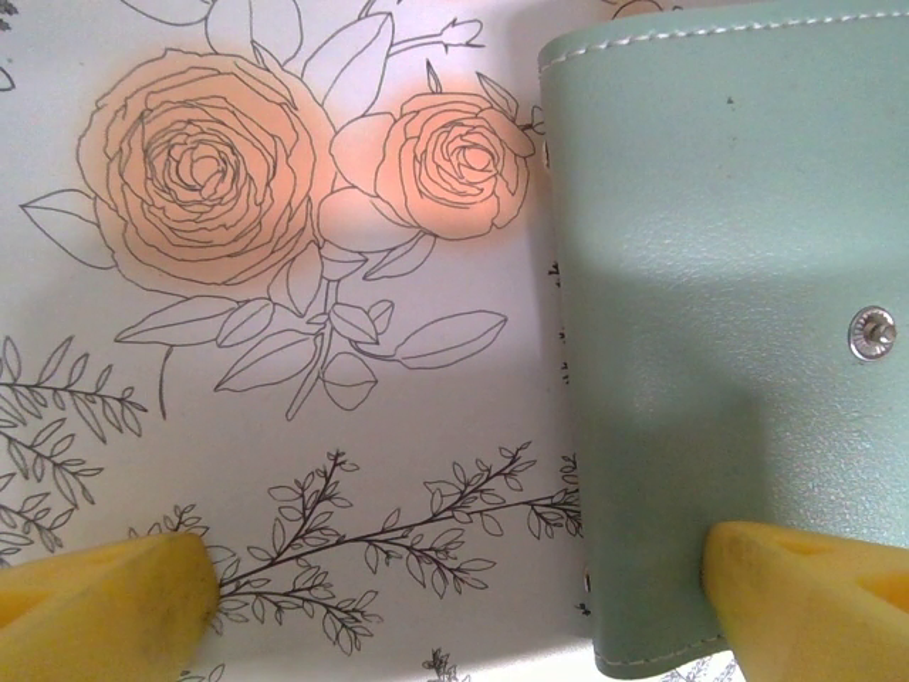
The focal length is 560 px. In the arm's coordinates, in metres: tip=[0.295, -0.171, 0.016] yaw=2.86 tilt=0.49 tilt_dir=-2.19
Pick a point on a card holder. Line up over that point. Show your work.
Card holder: at (725, 343)
Spot straight below the gripper: (465, 535)
Error right in the picture ~ 0.039 m
Error up in the picture ~ 0.034 m
Picture right, in the arm's axes = (cos(yaw), sin(yaw)) = (cos(2.86), sin(2.86)) = (-0.961, 0.278)
Picture up, in the arm's axes = (-sin(yaw), cos(yaw)) = (-0.278, -0.961)
Move = error right * picture right + error up * picture up = 0.039 * (-0.961, 0.278) + 0.034 * (-0.278, -0.961) = (-0.047, -0.022) m
New position = tip + move = (0.295, -0.171) + (-0.047, -0.022) = (0.248, -0.193) m
Distance to move = sqrt((-0.047)**2 + (-0.022)**2) = 0.052 m
Lined up to begin with (within 0.02 m)? 0.052 >= 0.02, so no
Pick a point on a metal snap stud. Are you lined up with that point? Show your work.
Metal snap stud: at (869, 334)
Spot straight below the gripper: (465, 535)
Error right in the picture ~ 0.063 m
Error up in the picture ~ 0.035 m
Picture right, in the arm's axes = (cos(yaw), sin(yaw)) = (cos(2.86), sin(2.86)) = (-0.961, 0.278)
Picture up, in the arm's axes = (-sin(yaw), cos(yaw)) = (-0.278, -0.961)
Move = error right * picture right + error up * picture up = 0.063 * (-0.961, 0.278) + 0.035 * (-0.278, -0.961) = (-0.070, -0.016) m
New position = tip + move = (0.295, -0.171) + (-0.070, -0.016) = (0.225, -0.187) m
Distance to move = sqrt((-0.070)**2 + (-0.016)**2) = 0.072 m
Lined up (within 0.02 m)? 0.072 >= 0.02, so no
